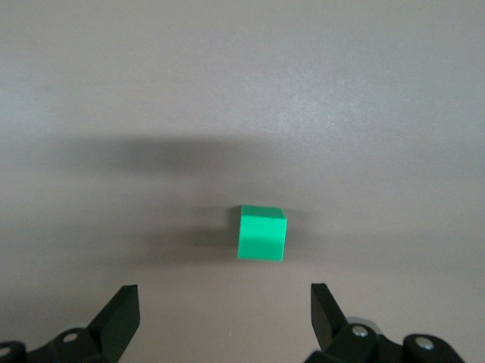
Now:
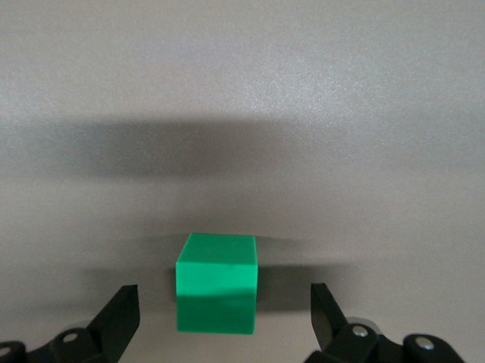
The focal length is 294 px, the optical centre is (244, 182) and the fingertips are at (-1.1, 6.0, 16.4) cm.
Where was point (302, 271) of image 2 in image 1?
[314, 232]
